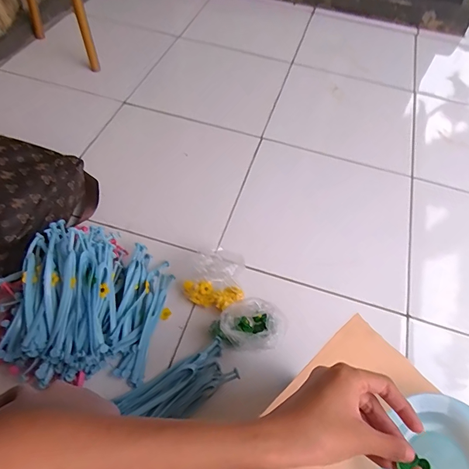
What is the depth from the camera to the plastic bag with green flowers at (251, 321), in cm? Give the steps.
Edges: (211, 324), (283, 324)
Real size parallel to the image plane ~ 12.4 cm
Size in the image = 283 - 211 = 72 px
Focal length ~ 380 px
Distance = focal length * real size / size in the image = 380 * 12.4 / 72 = 65.4 cm
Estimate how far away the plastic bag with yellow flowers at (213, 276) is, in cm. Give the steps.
Edges: (182, 291), (243, 291)
Real size parallel to the image plane ~ 11.4 cm
Size in the image = 243 - 182 = 61 px
Distance = focal length * real size / size in the image = 380 * 11.4 / 61 = 71.0 cm
